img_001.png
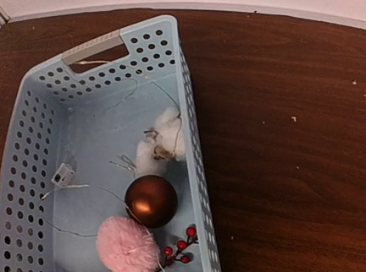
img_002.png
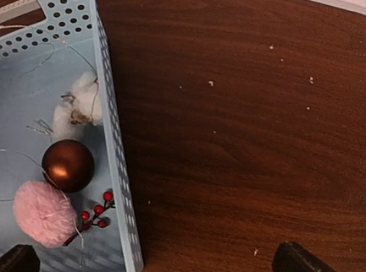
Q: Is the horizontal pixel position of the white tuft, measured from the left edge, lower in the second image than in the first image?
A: yes
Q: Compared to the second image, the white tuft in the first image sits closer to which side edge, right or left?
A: right
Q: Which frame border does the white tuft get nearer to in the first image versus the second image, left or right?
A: right
